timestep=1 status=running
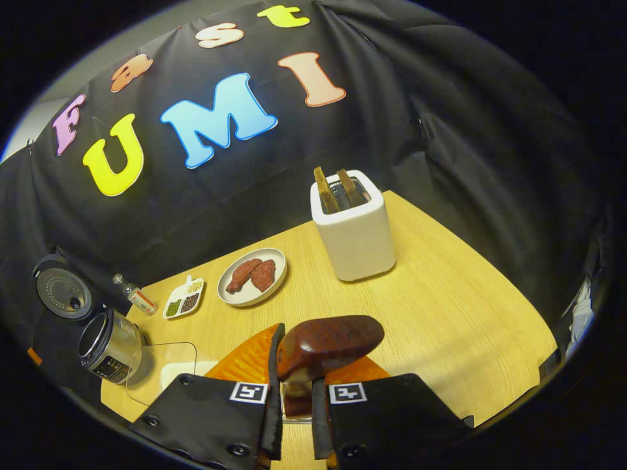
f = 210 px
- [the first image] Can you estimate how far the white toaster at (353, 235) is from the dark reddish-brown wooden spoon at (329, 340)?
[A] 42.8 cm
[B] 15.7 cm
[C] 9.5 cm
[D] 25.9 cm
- D
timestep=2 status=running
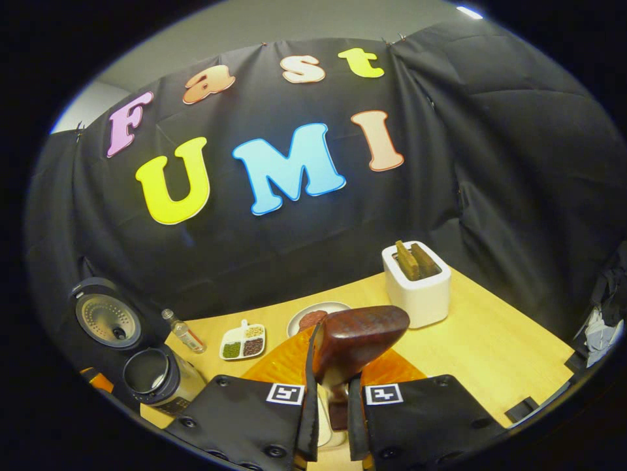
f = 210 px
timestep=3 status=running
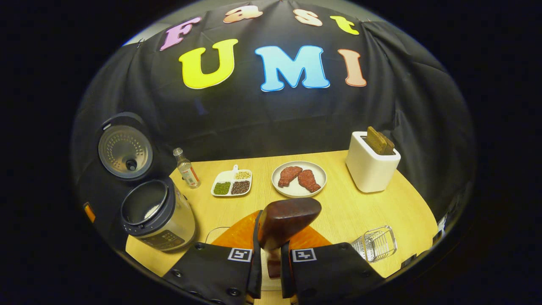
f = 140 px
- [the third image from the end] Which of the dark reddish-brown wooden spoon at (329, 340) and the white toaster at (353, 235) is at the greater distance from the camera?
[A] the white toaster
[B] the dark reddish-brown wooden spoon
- A
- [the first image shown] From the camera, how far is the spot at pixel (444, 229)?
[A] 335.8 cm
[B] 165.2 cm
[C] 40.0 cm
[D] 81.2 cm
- C
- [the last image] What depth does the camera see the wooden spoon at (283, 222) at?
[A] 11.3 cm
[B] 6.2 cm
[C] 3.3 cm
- B
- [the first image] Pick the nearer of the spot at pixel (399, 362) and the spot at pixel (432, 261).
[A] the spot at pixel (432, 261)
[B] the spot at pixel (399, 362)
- B
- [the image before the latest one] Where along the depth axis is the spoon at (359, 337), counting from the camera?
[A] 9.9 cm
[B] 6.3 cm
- B
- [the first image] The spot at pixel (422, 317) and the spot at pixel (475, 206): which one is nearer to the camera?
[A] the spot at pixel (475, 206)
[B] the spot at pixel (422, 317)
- B
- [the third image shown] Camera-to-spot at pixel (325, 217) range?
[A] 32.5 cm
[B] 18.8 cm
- A
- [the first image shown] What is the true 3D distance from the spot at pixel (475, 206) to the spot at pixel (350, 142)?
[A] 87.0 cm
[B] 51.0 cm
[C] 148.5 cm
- B
